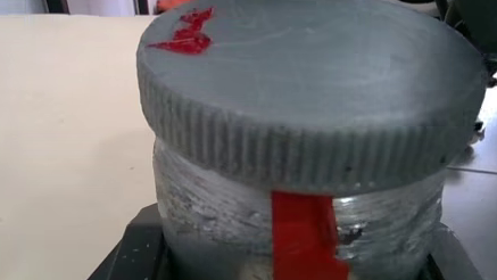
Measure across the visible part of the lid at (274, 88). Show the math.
Physical size ≈ 4.6 cm
Edges: (139, 79), (480, 104)
Size in pixels = √((480 - 139)² + (104 - 79)²) = 342 px
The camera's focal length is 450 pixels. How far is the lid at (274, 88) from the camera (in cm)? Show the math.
Depth = focal length × physical size / size in pixels = 450 × 4.6 / 342 = 6.1 cm
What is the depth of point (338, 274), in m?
0.060
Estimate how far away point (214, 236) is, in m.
0.061
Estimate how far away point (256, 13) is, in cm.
7.2
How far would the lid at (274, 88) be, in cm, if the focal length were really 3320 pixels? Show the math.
Depth = focal length × physical size / size in pixels = 3320 × 4.6 / 342 = 44.7 cm
